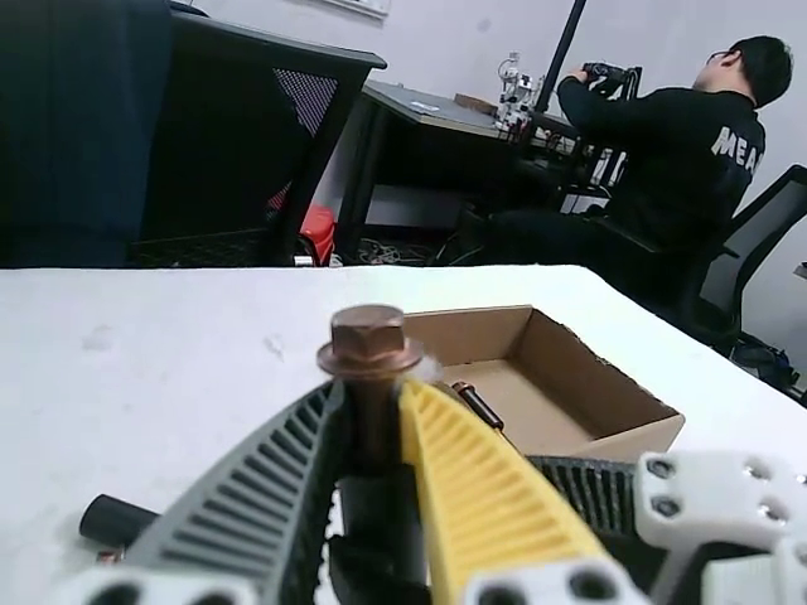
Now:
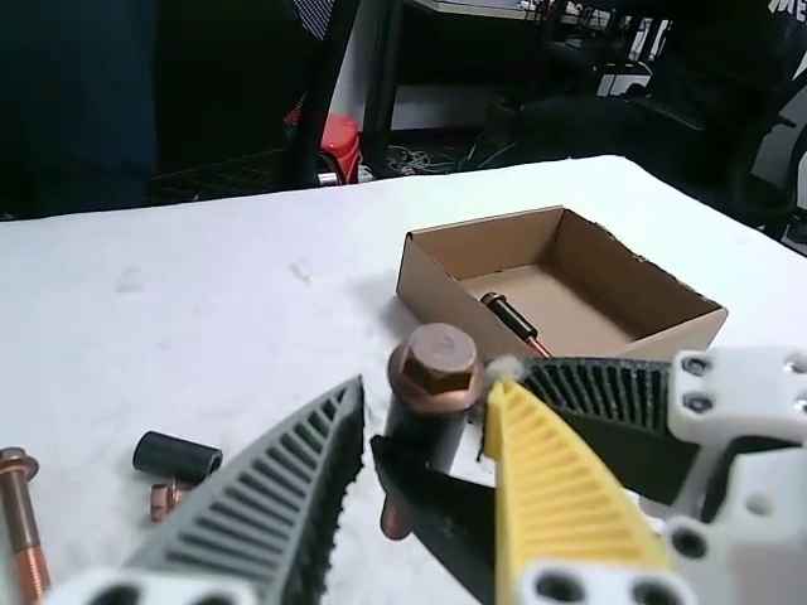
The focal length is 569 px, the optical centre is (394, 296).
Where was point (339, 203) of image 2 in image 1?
[316, 283]
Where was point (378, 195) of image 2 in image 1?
[354, 280]
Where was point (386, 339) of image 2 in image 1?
hidden
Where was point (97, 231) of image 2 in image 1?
[73, 288]
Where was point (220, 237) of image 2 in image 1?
[196, 305]
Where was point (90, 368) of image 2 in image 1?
[46, 425]
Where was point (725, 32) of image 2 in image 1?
[680, 166]
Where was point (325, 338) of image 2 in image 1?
hidden
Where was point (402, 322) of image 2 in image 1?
hidden
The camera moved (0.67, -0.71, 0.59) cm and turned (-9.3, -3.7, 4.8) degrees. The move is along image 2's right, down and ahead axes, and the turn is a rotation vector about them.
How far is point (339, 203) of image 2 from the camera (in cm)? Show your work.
Match in image 1: (316, 283)
Lens distortion: small
Without the rotation = (316, 283) rotated by (9.3, 3.7, -4.8) degrees = (348, 195)
Shift in x = 348 - 339 = 9 px, too small to triangulate
Depth ≈ 42.8 cm
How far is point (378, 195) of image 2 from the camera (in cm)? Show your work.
Match in image 1: (354, 280)
Lens distortion: small
Without the rotation = (354, 280) rotated by (9.3, 3.7, -4.8) degrees = (385, 188)
Shift in x = 385 - 378 = 7 px, too small to triangulate
Depth ≈ 44.8 cm
